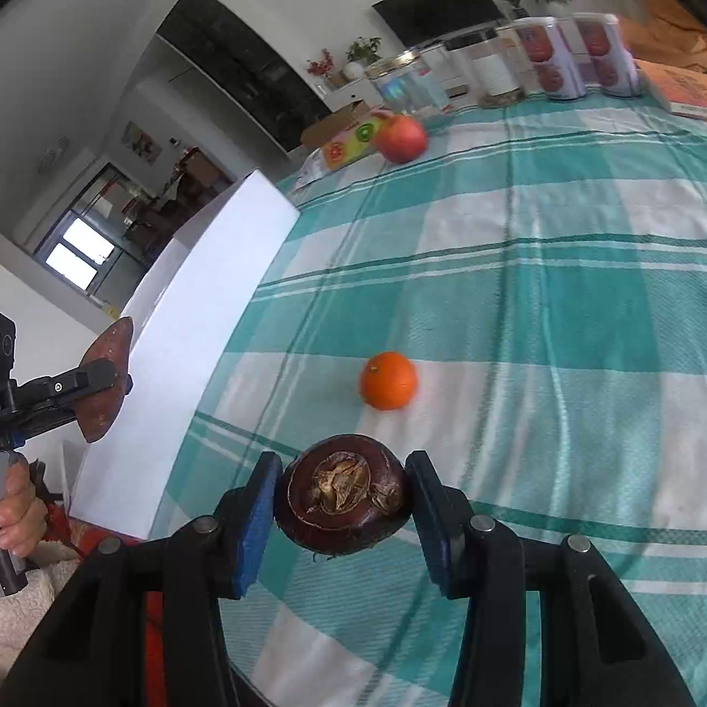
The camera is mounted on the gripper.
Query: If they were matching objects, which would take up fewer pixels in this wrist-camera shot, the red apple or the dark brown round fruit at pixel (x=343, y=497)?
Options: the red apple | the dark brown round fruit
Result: the red apple
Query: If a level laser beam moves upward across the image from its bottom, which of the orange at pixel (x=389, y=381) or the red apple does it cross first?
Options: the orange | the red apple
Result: the orange
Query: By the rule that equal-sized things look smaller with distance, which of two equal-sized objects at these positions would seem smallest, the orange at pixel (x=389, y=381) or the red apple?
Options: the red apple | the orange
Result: the red apple
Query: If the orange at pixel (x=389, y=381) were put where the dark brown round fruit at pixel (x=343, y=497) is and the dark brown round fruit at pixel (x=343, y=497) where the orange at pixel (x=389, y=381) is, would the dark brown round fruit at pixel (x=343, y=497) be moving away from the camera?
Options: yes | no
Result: yes
